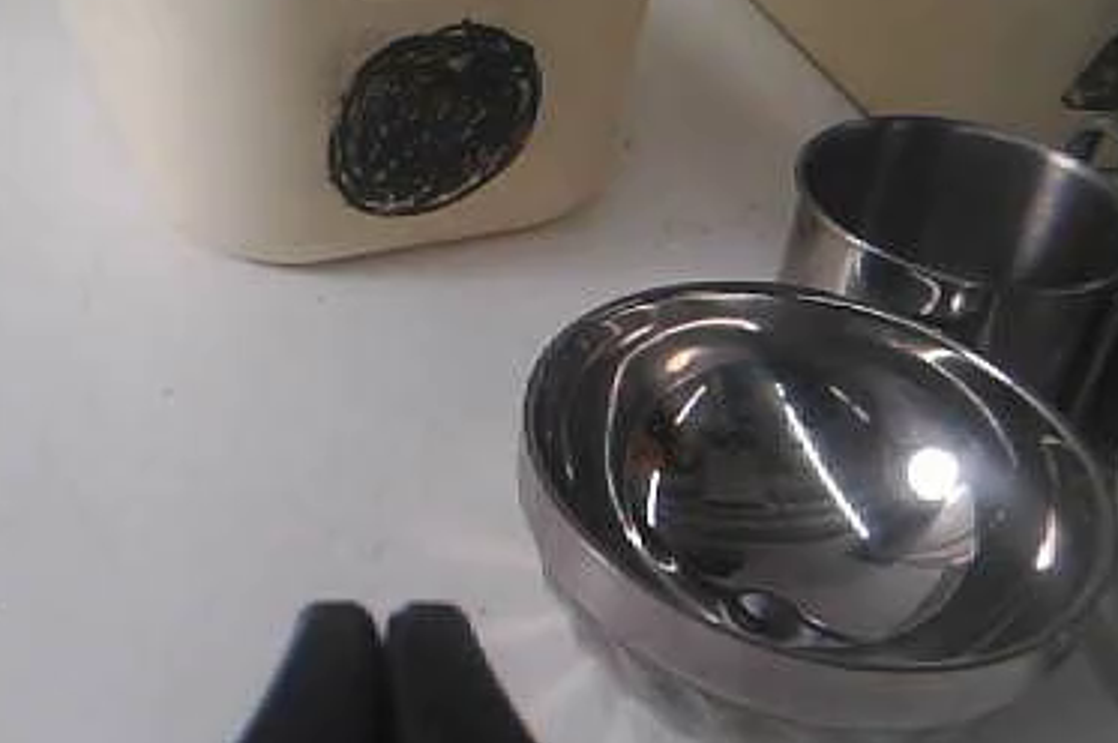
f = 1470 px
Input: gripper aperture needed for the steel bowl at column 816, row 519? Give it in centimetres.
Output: approx. 11.3 centimetres
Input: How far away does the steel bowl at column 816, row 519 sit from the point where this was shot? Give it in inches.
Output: approx. 12.2 inches
